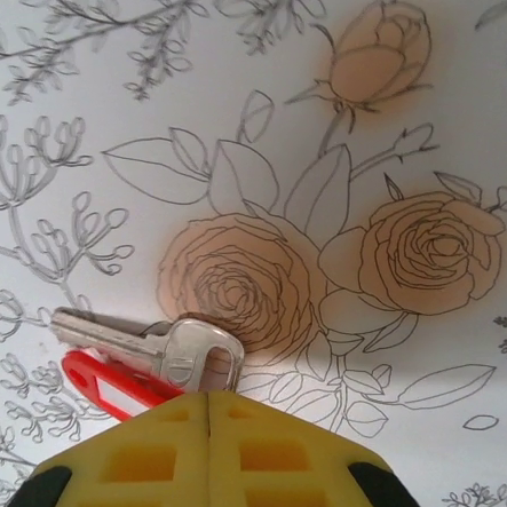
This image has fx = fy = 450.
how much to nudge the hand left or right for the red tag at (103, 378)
left 1.0 in
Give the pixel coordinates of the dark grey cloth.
can't see any dark grey cloth
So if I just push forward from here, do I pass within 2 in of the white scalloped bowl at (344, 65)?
not in this picture
